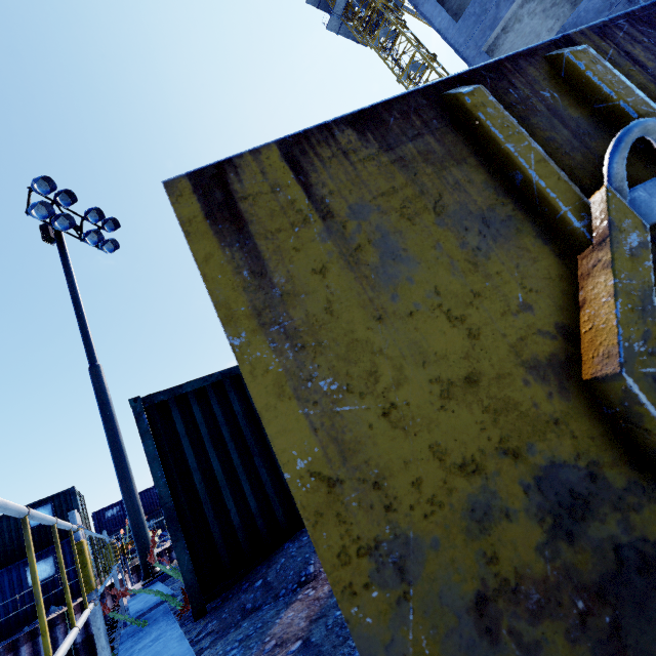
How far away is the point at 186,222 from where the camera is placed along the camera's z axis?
73cm

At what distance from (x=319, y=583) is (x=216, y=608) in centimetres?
152

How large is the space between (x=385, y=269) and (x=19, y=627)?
22.1 m

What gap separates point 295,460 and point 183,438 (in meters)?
4.37

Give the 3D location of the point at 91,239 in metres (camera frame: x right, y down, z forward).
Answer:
(-8.11, -3.04, 11.26)

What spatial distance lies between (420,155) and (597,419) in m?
0.67

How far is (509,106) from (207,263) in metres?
0.86

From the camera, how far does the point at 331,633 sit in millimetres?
1993

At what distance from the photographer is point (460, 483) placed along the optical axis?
21.9 inches

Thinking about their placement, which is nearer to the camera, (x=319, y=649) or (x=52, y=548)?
(x=319, y=649)

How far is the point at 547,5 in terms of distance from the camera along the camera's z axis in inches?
537

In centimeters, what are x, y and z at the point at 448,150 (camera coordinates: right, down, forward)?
(29, -43, 79)

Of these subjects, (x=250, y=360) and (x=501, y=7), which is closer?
(x=250, y=360)

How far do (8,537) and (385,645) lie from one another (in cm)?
2461

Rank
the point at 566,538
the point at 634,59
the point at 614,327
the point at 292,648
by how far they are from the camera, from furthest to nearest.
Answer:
the point at 292,648 > the point at 634,59 > the point at 614,327 > the point at 566,538

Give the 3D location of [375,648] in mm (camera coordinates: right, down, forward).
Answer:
(70, 473, 484)

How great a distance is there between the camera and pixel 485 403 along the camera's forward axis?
0.60 metres

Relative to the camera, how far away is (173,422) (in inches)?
173

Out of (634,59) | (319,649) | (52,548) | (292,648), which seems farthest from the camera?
(52,548)

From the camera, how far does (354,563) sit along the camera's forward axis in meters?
0.52

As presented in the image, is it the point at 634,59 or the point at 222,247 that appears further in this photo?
the point at 634,59

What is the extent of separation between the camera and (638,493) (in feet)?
1.81

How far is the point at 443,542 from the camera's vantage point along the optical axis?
53cm
